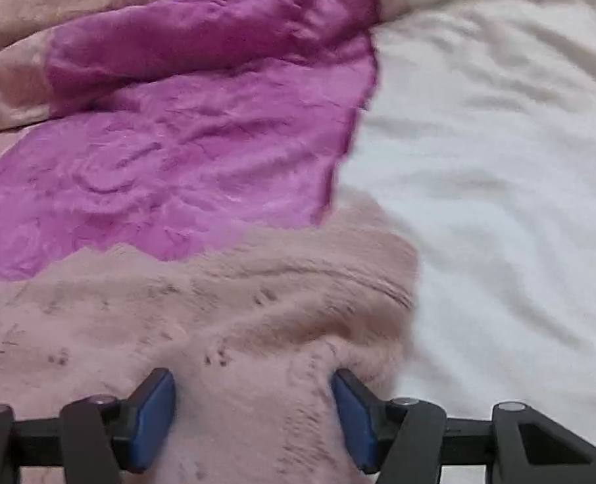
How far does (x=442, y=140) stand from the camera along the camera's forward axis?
316 mm

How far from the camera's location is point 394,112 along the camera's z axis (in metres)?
0.360

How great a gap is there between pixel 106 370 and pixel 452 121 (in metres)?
0.284

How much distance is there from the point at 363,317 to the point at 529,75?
30.3 cm

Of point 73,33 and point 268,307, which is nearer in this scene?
point 268,307

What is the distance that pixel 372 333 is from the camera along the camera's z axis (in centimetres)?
15.2

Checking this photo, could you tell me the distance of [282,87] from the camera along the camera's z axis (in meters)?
0.447

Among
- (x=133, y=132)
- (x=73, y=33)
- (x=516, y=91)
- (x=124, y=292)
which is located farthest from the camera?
(x=73, y=33)

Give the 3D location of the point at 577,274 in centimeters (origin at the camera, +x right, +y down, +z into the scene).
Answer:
(13.3, 1.4, 20.5)

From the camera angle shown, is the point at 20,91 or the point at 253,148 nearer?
the point at 253,148

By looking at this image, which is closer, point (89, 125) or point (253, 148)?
point (253, 148)

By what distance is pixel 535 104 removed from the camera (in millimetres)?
326

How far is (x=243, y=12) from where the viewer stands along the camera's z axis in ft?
1.529

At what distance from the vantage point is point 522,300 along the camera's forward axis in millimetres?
201

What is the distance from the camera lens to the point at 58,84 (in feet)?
1.725

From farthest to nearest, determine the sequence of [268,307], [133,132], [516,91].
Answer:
[133,132] → [516,91] → [268,307]

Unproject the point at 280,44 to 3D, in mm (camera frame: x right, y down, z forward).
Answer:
(-15, -211, 493)

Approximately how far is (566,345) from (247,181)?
0.227 meters

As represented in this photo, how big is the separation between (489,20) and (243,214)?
0.964 ft

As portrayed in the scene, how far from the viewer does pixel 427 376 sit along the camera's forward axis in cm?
18.3

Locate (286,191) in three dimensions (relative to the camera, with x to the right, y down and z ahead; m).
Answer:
(-0.007, -0.032, 0.314)

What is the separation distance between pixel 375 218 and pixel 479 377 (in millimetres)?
115

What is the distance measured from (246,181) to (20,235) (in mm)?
168
